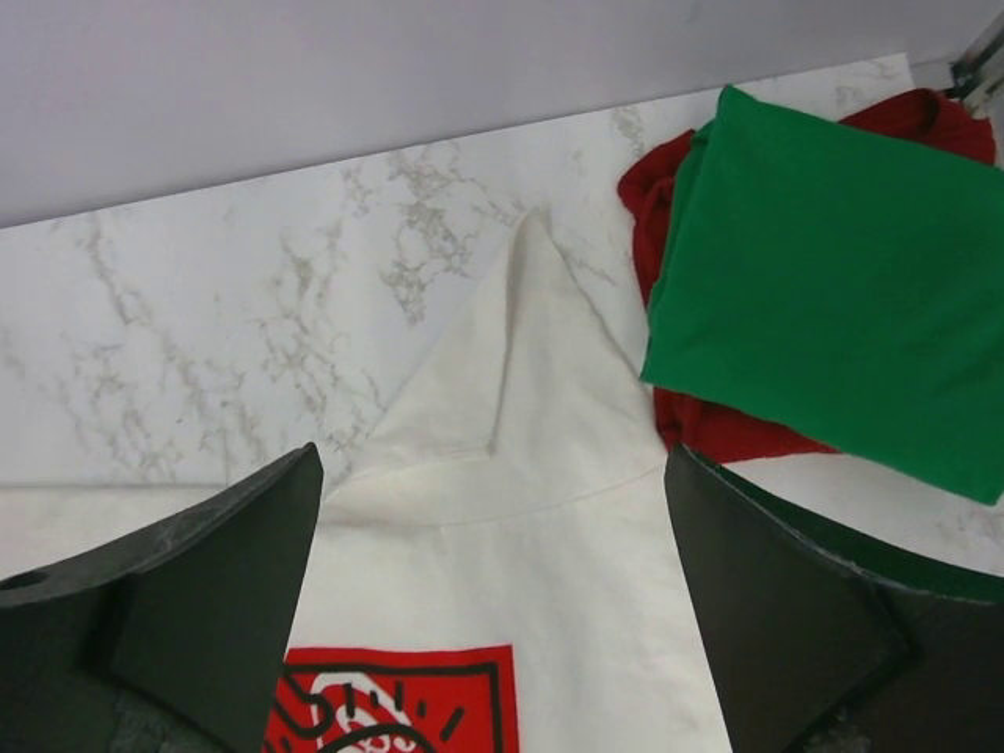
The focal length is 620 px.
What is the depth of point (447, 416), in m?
0.425
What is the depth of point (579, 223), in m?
0.434
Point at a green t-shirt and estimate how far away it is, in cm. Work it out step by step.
Location: (827, 305)
Endpoints: (809, 435), (898, 140)
Span in the image = √((898 − 809)² + (435 − 140)²) = 308 px
Actual span ≈ 18.4 cm
Distance = focal length × actual span ÷ span in the image = 620 × 18.4 ÷ 308 = 37.0 cm
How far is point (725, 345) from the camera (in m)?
0.341
